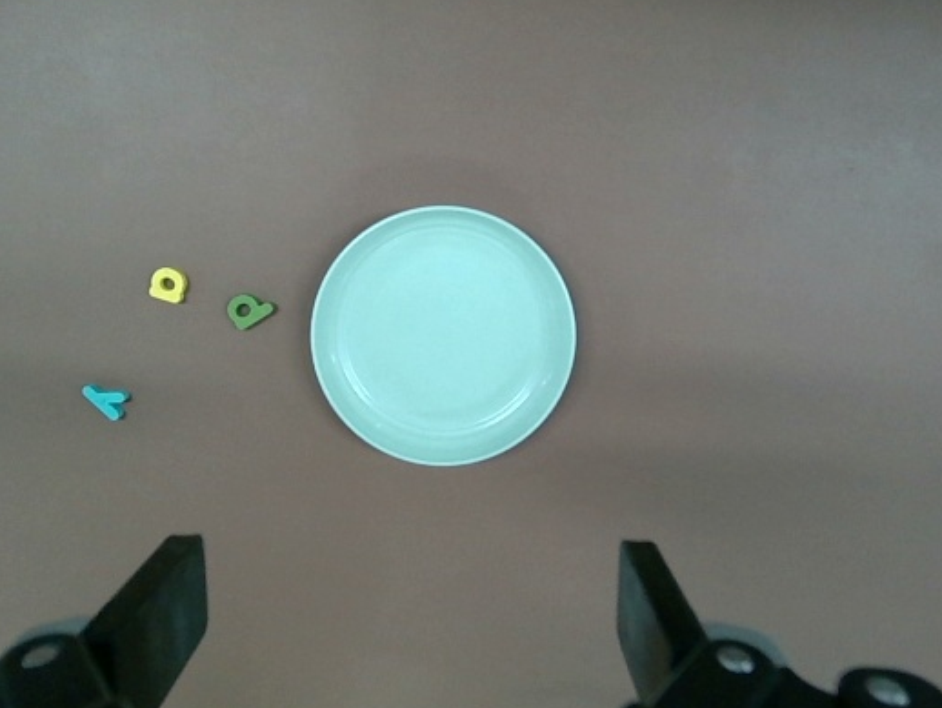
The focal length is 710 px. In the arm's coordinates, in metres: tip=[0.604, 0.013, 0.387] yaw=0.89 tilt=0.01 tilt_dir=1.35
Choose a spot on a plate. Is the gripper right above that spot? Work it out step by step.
Plate: pixel (442, 323)
Going straight down, the gripper lands at: (441, 321)
Offset right in the image ≈ 0.001 m
Offset up in the image ≈ -0.002 m
Image right, in the arm's axes = (cos(yaw), sin(yaw)) = (cos(0.89), sin(0.89)) = (0.629, 0.777)
Image up, in the arm's axes = (-sin(yaw), cos(yaw)) = (-0.777, 0.629)
Move = offset right × image right + offset up × image up = 0.001 × (0.629, 0.777) + (-0.002) × (-0.777, 0.629) = (0.002, 0.000) m
Target = tip + move = (0.604, 0.013) + (0.002, 0.000) = (0.606, 0.013) m
Length of the move = √(0.002² + 0.000²) = 0.002 m
Lined up (within 0.02 m)? 0.002 < 0.02, so yes
